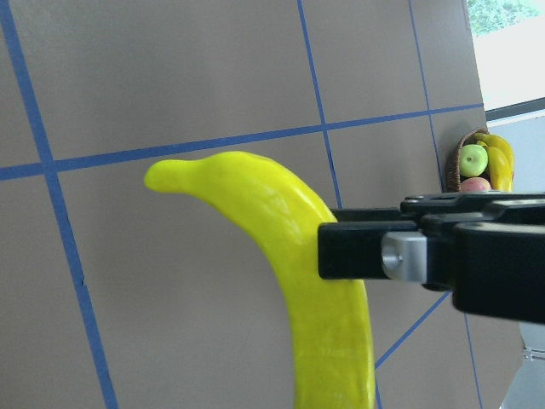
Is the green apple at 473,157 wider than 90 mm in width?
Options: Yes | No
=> No
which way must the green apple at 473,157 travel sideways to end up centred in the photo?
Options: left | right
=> left
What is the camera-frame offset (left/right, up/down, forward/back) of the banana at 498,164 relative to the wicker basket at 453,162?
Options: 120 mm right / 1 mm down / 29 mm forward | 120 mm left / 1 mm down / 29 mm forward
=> 120 mm right / 1 mm down / 29 mm forward
